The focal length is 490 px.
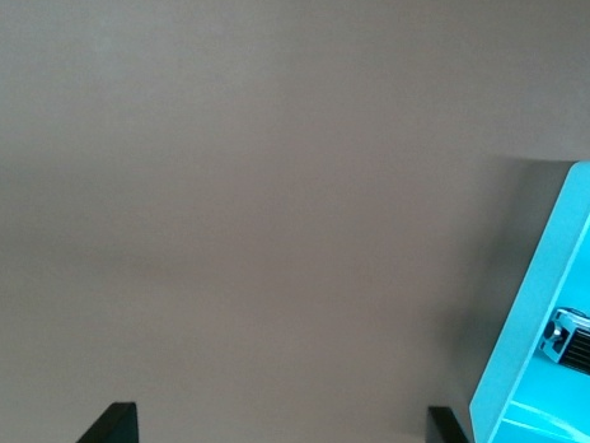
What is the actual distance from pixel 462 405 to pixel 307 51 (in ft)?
1.39

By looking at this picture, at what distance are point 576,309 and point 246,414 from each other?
0.39 metres

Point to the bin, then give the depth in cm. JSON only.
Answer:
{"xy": [534, 311], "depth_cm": 42.5}

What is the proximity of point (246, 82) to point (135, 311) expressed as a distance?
0.964ft

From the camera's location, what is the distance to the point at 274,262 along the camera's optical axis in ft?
1.81

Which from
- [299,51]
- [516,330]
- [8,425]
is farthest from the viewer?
[8,425]

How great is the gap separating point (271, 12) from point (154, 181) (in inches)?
8.62

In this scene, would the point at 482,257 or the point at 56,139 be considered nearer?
the point at 482,257

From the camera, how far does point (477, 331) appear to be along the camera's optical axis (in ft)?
1.74

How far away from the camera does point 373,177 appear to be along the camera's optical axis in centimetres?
51.8

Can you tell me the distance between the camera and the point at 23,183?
58.0cm

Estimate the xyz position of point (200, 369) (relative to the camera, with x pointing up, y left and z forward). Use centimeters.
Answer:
(-17.7, 11.3, 58.7)

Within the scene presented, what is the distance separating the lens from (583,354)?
0.46m

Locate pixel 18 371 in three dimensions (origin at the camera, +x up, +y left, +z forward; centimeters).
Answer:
(-18.8, 34.7, 62.5)

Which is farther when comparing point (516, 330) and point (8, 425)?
point (8, 425)

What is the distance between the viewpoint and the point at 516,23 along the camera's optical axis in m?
0.47

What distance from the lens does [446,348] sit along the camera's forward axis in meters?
0.54

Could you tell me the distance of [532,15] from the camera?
18.46 inches
